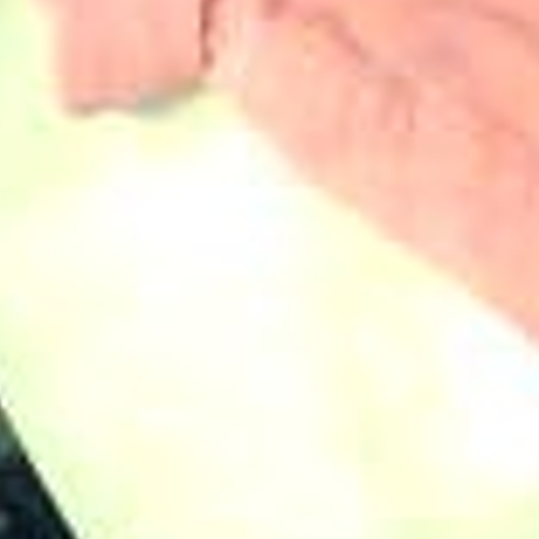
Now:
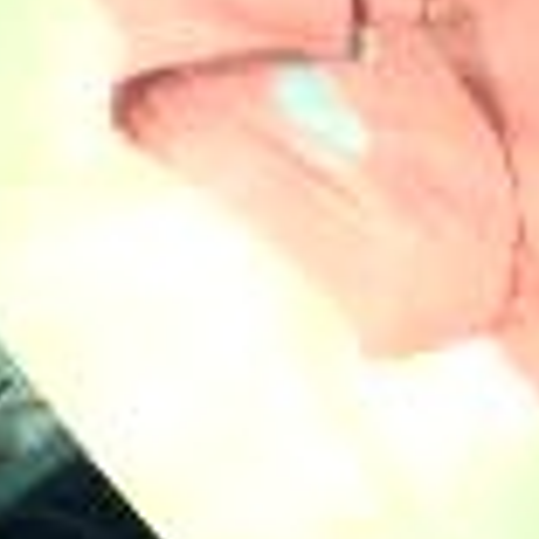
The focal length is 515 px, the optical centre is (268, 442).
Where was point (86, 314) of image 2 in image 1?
[10, 290]
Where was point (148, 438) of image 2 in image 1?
[67, 446]
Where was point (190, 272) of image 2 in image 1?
[96, 257]
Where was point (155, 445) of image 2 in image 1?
[73, 455]
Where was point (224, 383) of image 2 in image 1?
[131, 404]
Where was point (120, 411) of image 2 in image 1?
[42, 408]
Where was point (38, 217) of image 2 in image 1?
out of view
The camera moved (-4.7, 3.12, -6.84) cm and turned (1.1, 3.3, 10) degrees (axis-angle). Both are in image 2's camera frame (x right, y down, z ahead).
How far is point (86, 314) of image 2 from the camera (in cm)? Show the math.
Same point in image 1: (10, 290)
Lens distortion: too large to triangulate
Estimated depth ≈ 31.0 cm
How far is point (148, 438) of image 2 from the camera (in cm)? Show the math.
Same point in image 1: (67, 446)
Lens distortion: too large to triangulate
Estimated depth ≈ 34.3 cm
